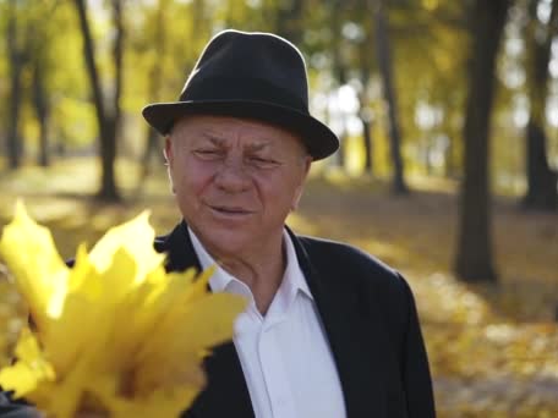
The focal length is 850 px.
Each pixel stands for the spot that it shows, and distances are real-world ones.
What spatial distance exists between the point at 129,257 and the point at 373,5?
83.7 feet

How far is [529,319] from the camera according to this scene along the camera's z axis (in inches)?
456

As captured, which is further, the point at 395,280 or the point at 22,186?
the point at 22,186

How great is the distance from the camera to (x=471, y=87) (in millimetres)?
13486

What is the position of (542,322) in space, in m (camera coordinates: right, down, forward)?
(3.46, 1.49, 11.28)

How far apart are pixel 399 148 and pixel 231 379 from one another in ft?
80.3

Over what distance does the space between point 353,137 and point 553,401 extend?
46.0 metres

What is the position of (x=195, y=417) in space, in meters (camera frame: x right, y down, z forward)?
(-0.22, 0.54, 2.20)

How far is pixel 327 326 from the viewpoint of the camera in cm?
254

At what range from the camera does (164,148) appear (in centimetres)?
257

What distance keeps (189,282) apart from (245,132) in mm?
1249

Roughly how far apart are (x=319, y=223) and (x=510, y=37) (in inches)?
265

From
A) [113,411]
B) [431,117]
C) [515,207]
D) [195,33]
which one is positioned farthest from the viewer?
[431,117]

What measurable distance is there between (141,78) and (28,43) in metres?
4.65

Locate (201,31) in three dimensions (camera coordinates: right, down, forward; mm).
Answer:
(-3057, -7003, 33389)

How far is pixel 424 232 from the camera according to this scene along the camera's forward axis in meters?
20.2

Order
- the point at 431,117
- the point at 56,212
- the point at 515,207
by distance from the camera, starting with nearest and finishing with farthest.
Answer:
the point at 56,212 < the point at 515,207 < the point at 431,117

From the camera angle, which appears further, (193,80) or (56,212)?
(56,212)

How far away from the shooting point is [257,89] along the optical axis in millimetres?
2376

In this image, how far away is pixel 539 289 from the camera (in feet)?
45.7

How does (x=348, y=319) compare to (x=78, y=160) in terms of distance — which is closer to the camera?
(x=348, y=319)

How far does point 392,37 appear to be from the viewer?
94.3 ft

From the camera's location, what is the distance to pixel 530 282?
569 inches
